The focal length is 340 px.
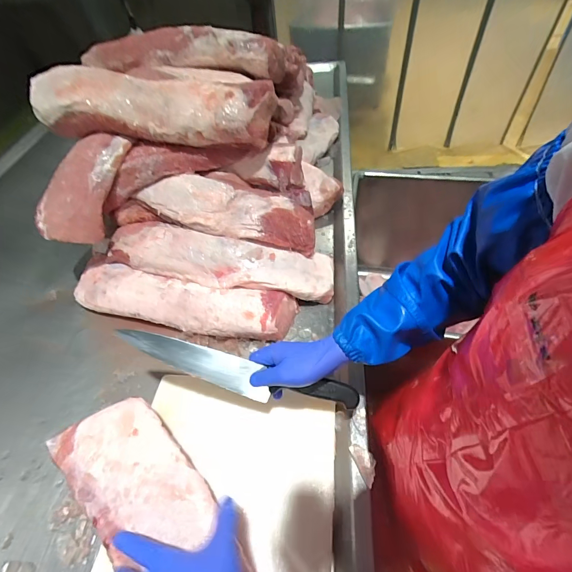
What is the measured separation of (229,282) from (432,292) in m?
0.37

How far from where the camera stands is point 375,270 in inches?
59.11

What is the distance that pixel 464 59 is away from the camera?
6.816 ft

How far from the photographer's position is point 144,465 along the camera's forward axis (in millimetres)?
446

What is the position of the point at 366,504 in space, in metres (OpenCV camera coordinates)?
(0.107, 0.290, 0.456)

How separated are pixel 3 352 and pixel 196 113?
59.4 centimetres

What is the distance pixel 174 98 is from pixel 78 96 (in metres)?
0.18

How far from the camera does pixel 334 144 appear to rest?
1032mm

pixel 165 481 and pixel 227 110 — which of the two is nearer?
pixel 165 481

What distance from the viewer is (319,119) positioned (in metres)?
1.11

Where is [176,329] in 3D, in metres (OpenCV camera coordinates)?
(-0.217, 0.086, 0.683)

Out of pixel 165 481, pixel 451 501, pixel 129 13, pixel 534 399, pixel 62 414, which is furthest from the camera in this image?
pixel 129 13

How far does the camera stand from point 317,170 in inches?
33.60

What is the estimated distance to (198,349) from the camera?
1.667 ft

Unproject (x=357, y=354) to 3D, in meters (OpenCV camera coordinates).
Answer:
(0.093, 0.090, 0.448)

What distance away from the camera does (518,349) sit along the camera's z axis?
216 millimetres

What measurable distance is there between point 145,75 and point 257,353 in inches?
29.00

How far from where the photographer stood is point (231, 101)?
2.130 ft

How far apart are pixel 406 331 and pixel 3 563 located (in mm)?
619

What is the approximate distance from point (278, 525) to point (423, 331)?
0.32 m

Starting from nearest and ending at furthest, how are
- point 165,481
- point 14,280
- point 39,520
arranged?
point 165,481, point 39,520, point 14,280

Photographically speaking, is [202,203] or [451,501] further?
[202,203]

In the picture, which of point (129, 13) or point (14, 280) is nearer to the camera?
point (14, 280)
